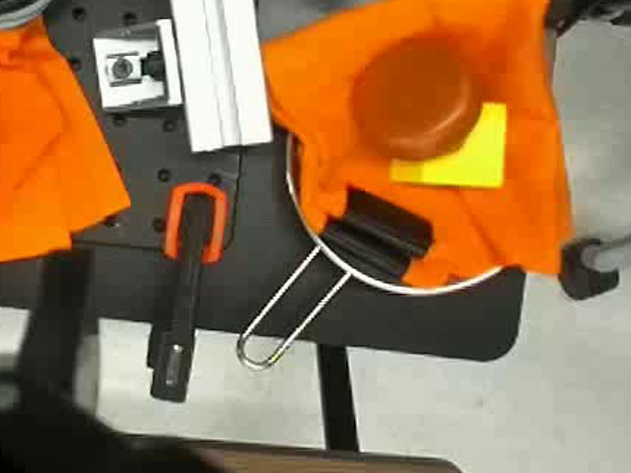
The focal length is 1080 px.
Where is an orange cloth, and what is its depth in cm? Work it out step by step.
Location: (504, 228)
Endpoints: (301, 149), (558, 124)
Span in the image = √((558 − 301)² + (149 − 124)²) = 258 px
True span ≈ 12.8 cm
Distance = focal length × true span / span in the image = 1080 × 12.8 / 258 = 53.6 cm
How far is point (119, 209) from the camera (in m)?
0.535
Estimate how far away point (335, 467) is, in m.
0.579
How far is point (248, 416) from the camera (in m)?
1.247
